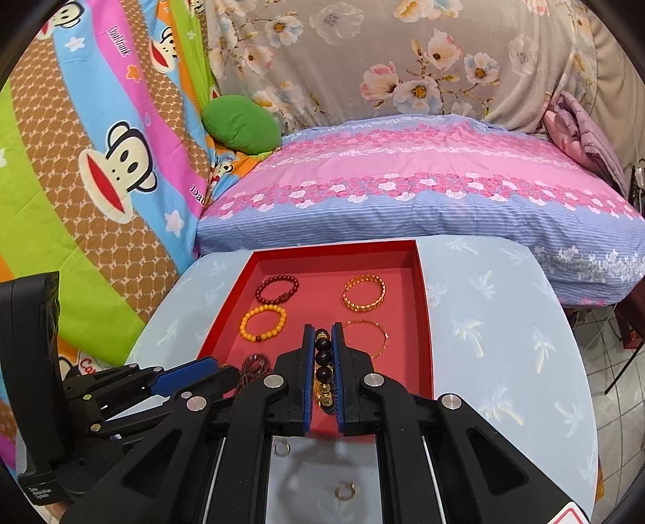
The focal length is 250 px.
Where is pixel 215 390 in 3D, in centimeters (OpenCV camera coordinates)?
(-6.6, 7.3, 13.1)

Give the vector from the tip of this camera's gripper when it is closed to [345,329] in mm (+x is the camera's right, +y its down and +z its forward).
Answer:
(24, 32, 160)

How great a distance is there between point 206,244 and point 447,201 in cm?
52.6

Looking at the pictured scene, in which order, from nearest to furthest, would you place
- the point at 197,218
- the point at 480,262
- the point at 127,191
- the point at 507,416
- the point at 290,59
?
the point at 507,416 < the point at 480,262 < the point at 127,191 < the point at 197,218 < the point at 290,59

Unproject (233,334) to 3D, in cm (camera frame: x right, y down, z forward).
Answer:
(-11.9, 8.3, 30.7)

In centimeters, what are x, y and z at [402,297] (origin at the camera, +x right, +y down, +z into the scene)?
(9.9, 3.3, 30.4)

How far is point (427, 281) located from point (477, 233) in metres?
0.172

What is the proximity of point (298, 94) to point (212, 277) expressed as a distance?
0.944m

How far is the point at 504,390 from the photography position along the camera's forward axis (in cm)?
17.9

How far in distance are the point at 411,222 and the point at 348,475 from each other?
38.3 cm

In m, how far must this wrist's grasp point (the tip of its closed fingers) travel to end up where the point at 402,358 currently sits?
0.150

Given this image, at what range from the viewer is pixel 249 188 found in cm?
63.5

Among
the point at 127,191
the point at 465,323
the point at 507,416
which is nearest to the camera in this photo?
the point at 507,416

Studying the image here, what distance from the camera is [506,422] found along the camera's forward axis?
0.155m

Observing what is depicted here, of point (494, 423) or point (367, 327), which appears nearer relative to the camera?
point (494, 423)

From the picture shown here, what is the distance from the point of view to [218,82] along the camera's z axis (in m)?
0.740

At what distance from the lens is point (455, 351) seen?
23.1 cm

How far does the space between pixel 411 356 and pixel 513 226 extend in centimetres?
31.6

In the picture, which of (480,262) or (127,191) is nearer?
(480,262)

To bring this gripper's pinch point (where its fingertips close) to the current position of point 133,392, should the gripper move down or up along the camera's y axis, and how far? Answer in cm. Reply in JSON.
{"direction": "down", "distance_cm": 4.5}

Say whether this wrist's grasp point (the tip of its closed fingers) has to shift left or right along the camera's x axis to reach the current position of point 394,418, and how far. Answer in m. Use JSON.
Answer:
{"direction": "right", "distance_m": 0.019}

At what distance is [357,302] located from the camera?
31.5 cm

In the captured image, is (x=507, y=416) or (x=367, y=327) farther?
(x=367, y=327)

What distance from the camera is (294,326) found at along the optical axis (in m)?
0.309

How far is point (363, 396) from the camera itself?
0.074 metres

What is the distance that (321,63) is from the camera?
784mm

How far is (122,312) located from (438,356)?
0.495 meters
